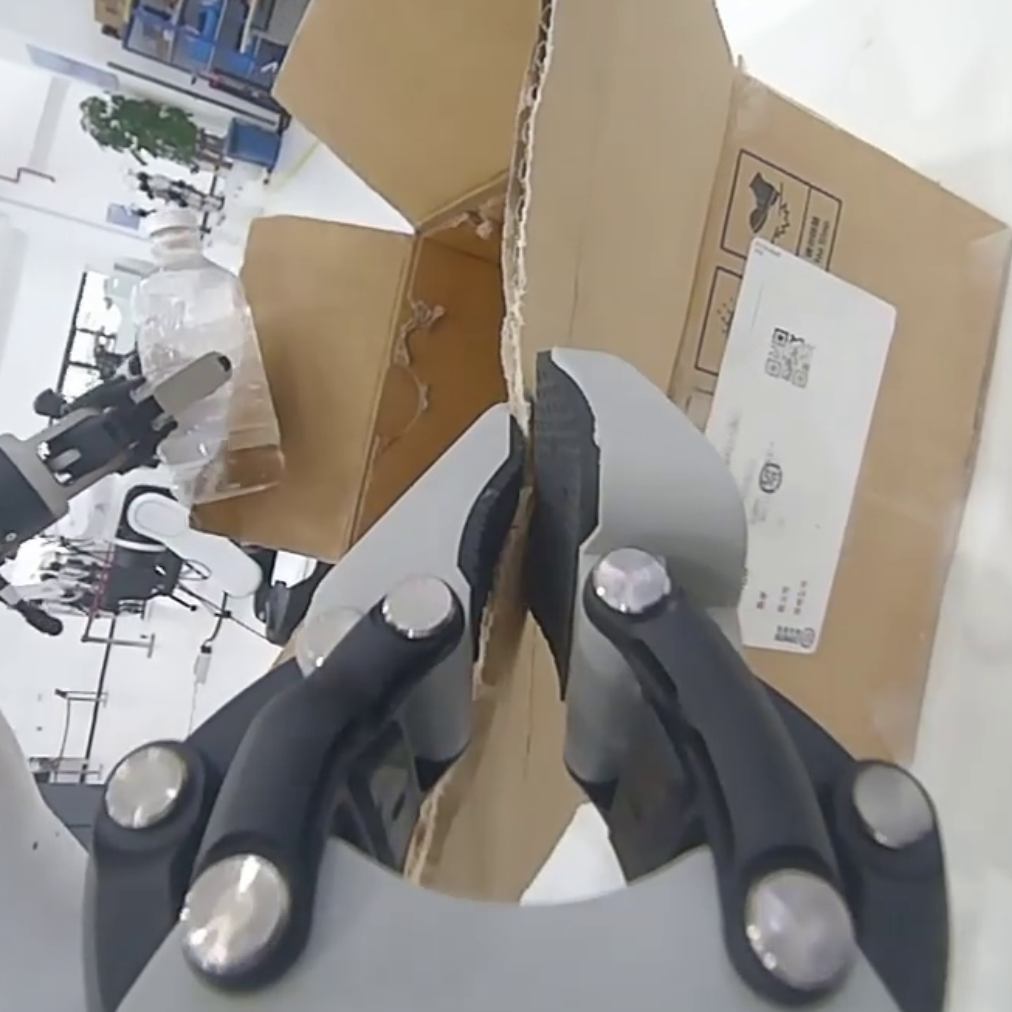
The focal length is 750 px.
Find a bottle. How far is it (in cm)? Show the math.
Location: (194, 312)
Endpoints: (168, 212), (232, 494)
Size in the image = sqrt((232 - 168)^2 + (494 - 212)^2) = 289 px
Actual size: about 19.0 cm
Distance = focal length * actual size / size in the image = 750 * 19.0 / 289 = 49.3 cm
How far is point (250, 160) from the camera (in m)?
6.757
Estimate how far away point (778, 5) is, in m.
0.444
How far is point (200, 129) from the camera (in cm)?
679.5
